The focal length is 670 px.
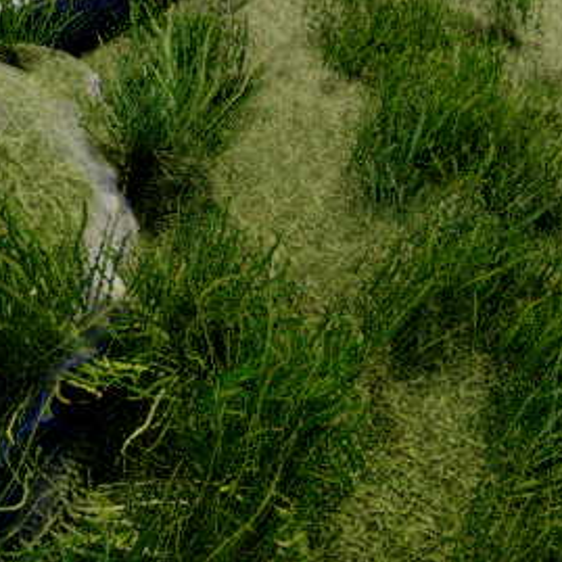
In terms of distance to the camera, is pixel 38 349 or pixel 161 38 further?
pixel 161 38

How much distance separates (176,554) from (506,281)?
241cm

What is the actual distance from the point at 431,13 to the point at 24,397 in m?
4.69

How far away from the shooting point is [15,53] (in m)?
4.02

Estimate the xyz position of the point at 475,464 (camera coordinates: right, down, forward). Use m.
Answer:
(0.85, 0.81, 2.93)

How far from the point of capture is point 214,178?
389 cm

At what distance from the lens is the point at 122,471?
103 inches

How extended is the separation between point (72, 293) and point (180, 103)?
6.56 ft

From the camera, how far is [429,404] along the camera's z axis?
3.10 m

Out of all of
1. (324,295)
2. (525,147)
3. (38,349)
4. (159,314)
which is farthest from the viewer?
(525,147)

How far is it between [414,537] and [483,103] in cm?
316

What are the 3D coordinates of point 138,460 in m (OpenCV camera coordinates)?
(-0.57, 0.72, 2.66)

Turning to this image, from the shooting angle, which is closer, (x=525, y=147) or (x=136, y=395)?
(x=136, y=395)

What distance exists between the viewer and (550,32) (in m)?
6.14

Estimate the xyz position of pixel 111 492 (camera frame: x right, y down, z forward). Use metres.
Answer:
(-0.65, 0.81, 2.53)

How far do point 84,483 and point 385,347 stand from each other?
5.05 ft

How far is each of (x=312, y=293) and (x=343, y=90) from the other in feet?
6.71

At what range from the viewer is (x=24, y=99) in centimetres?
340

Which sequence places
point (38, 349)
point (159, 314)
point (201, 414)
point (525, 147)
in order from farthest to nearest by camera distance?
1. point (525, 147)
2. point (159, 314)
3. point (201, 414)
4. point (38, 349)

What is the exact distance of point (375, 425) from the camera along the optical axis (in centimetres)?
298

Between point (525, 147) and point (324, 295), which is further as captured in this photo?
point (525, 147)

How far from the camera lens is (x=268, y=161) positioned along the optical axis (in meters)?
4.14

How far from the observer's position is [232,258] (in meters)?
3.08
